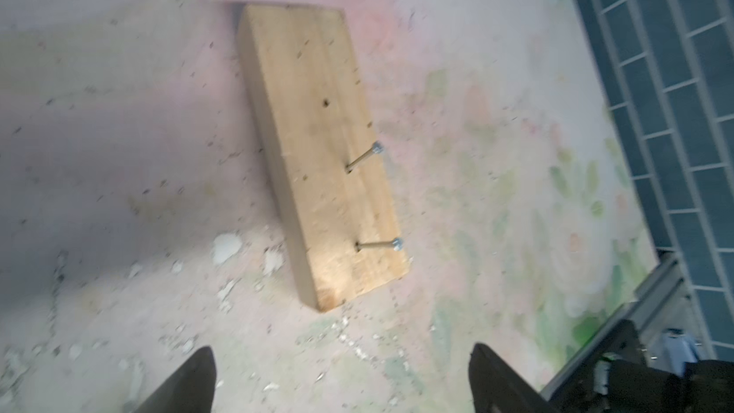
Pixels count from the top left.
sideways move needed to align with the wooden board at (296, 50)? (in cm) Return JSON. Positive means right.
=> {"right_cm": -3.2}
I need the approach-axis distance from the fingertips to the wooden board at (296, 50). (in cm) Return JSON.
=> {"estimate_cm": 16.8}
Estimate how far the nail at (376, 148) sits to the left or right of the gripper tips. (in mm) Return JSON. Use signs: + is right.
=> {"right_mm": 25}
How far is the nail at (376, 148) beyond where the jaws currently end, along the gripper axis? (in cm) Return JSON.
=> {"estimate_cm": 13.9}
